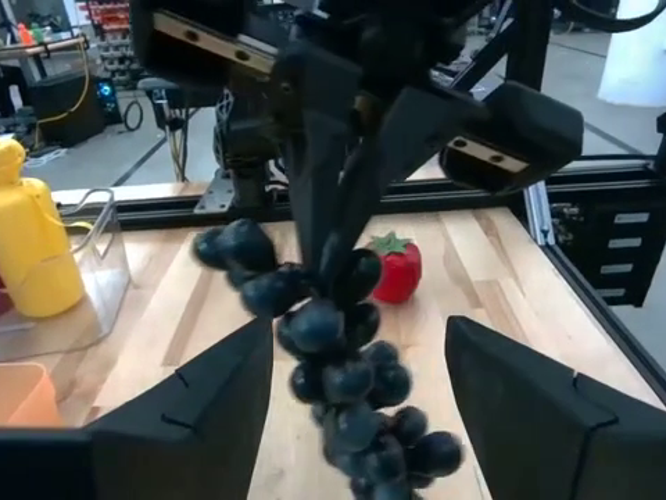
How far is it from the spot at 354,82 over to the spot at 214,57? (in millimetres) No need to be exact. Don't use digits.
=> seventy-one millimetres
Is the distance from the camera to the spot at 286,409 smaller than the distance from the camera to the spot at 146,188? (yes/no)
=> yes
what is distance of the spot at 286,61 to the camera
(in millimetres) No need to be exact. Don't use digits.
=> one hundred sixty-two millimetres
